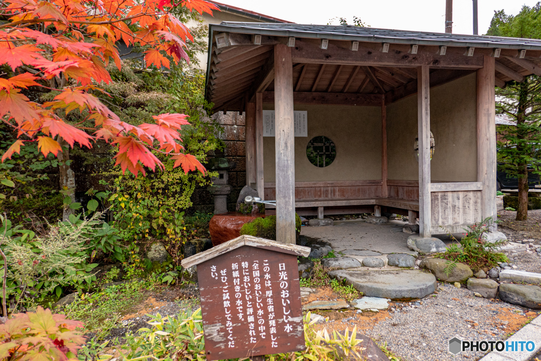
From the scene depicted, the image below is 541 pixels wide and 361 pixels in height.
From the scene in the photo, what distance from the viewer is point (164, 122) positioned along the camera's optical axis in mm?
1831

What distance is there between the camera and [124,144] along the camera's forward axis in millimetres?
1601

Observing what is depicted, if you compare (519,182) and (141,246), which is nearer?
(141,246)

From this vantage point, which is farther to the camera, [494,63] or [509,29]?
[509,29]

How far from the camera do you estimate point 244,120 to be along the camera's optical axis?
854 cm

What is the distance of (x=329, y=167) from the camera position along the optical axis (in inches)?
325

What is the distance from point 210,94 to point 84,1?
14.5ft

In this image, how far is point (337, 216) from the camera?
336 inches

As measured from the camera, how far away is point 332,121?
8.24 meters

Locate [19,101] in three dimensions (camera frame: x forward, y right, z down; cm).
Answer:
(148, -128, -40)

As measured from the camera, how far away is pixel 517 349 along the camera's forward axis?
106 inches

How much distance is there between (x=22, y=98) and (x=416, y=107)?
24.8ft

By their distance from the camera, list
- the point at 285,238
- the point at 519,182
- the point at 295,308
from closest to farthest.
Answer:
1. the point at 295,308
2. the point at 285,238
3. the point at 519,182

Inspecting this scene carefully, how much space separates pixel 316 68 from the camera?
7.07m

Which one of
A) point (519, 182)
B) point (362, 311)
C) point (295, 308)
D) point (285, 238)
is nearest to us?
point (295, 308)

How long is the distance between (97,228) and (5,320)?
10.1 ft

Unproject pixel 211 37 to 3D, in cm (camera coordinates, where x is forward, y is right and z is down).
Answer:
(397, -81, -195)

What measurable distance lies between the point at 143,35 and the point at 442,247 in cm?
540

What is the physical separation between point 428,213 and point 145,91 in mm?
5964

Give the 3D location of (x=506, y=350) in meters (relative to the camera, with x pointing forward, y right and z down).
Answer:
(2.67, 2.17, 1.56)

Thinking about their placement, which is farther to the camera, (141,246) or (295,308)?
(141,246)

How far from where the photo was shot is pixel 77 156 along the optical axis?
6219mm

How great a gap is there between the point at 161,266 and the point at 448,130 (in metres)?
6.45
